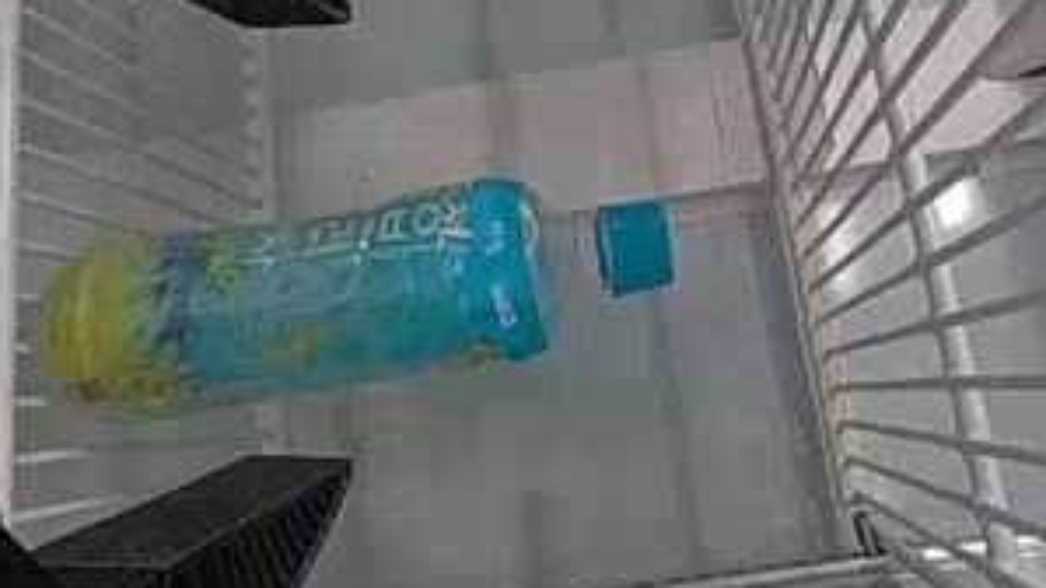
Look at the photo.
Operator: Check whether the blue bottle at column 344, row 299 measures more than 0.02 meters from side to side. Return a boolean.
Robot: True
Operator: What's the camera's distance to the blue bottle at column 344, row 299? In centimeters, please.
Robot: I'd say 23.6 centimeters.
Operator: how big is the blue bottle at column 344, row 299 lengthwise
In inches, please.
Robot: Best guess, 6.5 inches.
